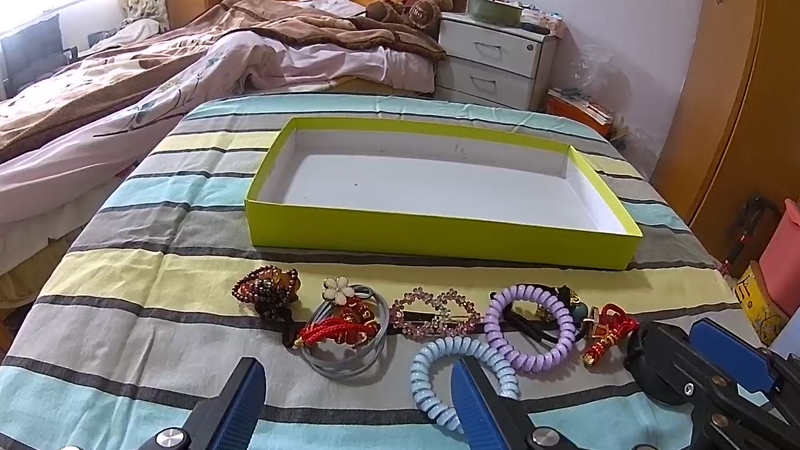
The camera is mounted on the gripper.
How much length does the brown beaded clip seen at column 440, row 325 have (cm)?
~4.7 centimetres

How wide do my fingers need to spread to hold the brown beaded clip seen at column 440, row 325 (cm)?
~2.2 centimetres

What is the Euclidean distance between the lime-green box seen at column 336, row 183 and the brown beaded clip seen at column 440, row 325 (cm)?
~15.2 centimetres

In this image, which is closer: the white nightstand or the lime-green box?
The lime-green box

